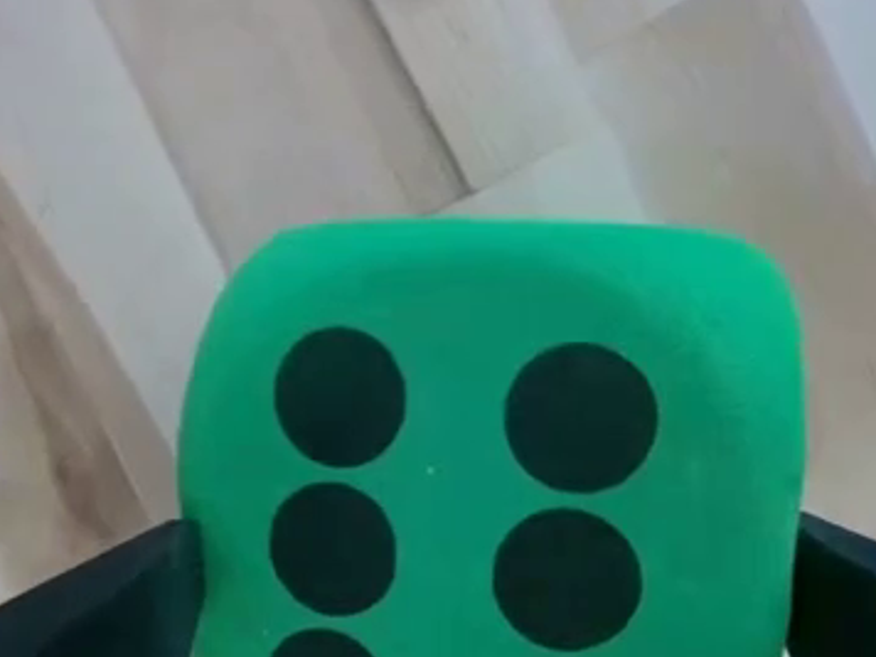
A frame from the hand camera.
Operator: What lateral offset separates the green die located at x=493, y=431 from the gripper's fingertips, in cm? Positive means left.
Robot: 0.3
Operator: Vertically, in the gripper's view, how far is the green die from the jaws' center line, in cm? Count up as positive.
Robot: 2.3
